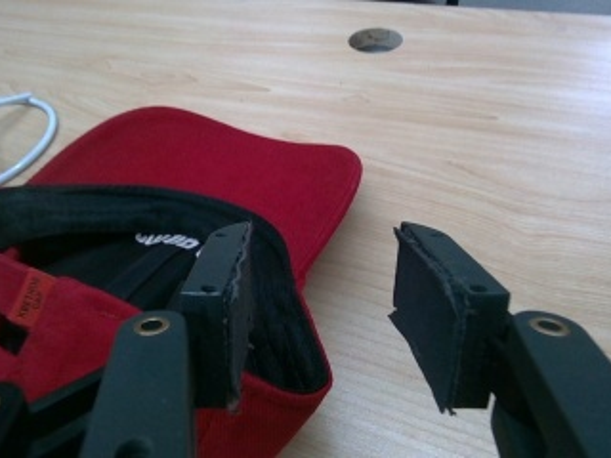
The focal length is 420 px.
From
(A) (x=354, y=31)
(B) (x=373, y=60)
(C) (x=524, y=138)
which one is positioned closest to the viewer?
(C) (x=524, y=138)

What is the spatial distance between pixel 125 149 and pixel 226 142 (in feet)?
0.206

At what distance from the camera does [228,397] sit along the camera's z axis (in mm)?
75

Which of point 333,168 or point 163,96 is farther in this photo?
point 163,96

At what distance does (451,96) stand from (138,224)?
243 millimetres

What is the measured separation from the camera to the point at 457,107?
0.308 m

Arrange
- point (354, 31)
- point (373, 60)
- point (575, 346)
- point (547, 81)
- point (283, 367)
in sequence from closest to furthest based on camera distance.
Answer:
1. point (575, 346)
2. point (283, 367)
3. point (547, 81)
4. point (373, 60)
5. point (354, 31)

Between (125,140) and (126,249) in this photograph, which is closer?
(126,249)

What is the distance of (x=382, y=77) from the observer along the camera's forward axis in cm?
34.3

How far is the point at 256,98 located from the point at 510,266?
226 mm

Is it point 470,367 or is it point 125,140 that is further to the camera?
point 125,140

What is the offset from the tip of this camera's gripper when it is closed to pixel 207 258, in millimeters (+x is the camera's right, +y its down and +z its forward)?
(-25, 0, -27)

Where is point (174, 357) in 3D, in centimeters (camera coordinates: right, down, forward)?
(-1.9, 1.9, 6.1)

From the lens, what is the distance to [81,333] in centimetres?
11.6

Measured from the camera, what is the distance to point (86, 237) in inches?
8.91

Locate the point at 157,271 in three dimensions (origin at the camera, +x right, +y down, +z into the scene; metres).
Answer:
(-0.074, 0.021, 0.204)

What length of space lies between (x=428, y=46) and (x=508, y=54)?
65 mm

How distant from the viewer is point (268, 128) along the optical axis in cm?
30.8

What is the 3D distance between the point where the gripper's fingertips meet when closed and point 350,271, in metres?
0.111

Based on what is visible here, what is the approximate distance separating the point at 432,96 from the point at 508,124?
0.060 meters

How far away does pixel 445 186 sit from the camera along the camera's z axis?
10.11 inches

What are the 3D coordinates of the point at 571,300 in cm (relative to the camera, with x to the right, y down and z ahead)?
(12.7, 3.4, 20.1)

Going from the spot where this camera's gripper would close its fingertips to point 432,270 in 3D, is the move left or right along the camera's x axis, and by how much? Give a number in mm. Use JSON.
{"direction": "right", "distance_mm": 21}

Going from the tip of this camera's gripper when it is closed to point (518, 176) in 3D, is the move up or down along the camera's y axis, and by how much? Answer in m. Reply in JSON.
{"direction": "up", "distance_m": 0.039}

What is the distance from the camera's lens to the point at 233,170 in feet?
0.842

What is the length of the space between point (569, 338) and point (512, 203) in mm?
197

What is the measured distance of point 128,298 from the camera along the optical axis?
18.8 centimetres
